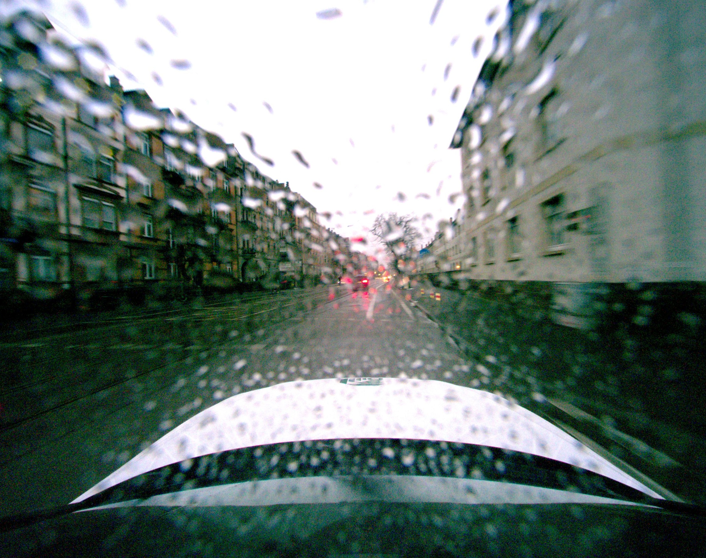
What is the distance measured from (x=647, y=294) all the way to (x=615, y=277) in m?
0.61

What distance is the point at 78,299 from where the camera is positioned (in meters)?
14.9

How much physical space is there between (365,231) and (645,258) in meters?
40.0

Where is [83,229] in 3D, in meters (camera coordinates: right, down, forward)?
(-18.86, -3.28, 18.16)

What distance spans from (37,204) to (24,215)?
162cm

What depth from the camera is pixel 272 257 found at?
46.4 m

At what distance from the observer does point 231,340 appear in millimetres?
6767

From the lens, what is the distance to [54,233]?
1680cm

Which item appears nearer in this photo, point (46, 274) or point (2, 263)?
point (2, 263)

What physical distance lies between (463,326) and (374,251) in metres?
26.4

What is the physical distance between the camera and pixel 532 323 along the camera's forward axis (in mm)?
7338

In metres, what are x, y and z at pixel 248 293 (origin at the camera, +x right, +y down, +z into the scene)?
(-11.98, 1.71, 28.97)

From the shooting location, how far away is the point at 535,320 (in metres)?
7.61

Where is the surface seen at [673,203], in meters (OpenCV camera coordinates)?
(6.19, -1.42, 5.18)

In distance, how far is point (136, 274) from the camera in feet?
72.1

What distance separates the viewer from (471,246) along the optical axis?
53.5 feet

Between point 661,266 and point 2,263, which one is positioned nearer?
point 661,266

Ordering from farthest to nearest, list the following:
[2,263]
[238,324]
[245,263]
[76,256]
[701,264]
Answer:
[245,263], [76,256], [2,263], [238,324], [701,264]

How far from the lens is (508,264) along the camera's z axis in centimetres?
1098

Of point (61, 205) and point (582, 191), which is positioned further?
point (61, 205)

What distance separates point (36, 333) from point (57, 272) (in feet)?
20.8

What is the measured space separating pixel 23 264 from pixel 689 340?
27745 mm

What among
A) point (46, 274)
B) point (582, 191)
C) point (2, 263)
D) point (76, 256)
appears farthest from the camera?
point (76, 256)
